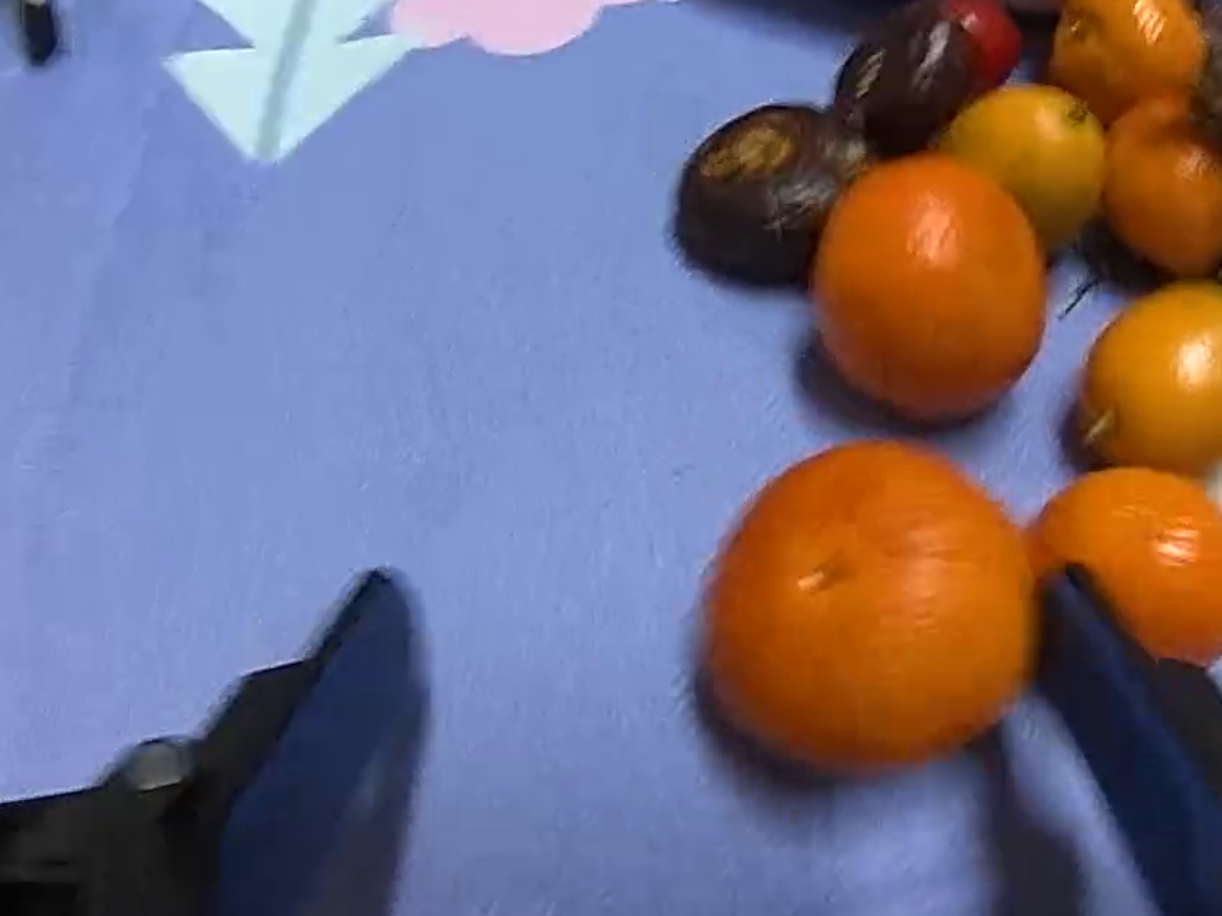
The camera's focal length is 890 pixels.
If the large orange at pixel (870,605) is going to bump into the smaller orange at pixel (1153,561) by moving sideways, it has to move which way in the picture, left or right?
right

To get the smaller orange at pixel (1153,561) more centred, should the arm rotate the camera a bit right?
yes

